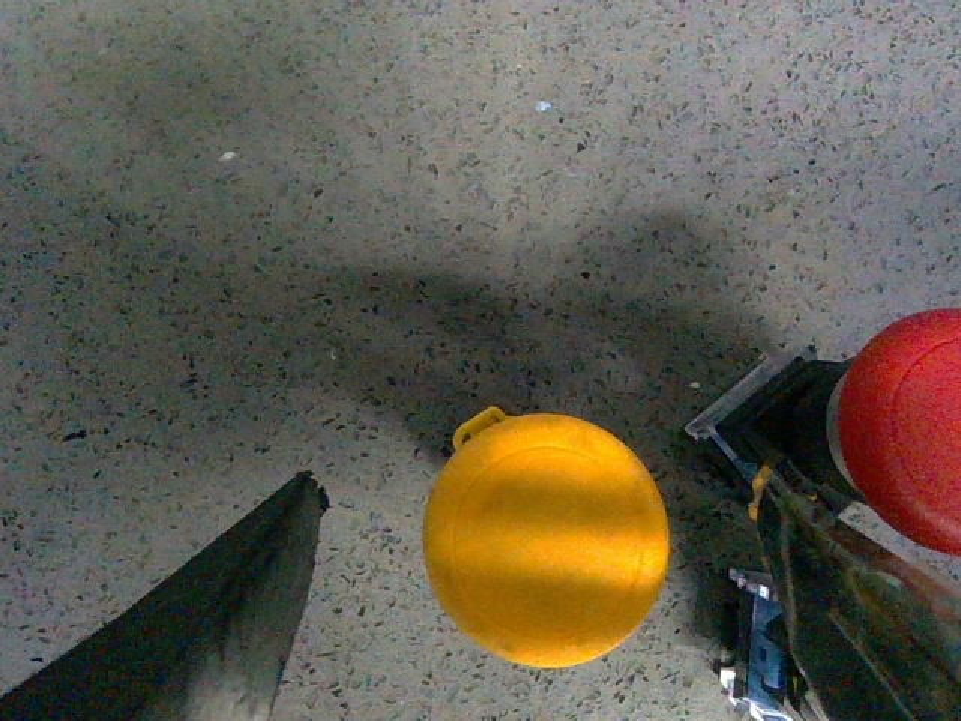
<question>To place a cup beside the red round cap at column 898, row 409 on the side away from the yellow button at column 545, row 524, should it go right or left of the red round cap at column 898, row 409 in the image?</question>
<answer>right</answer>
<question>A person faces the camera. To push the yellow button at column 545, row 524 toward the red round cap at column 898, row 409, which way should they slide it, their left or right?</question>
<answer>left</answer>
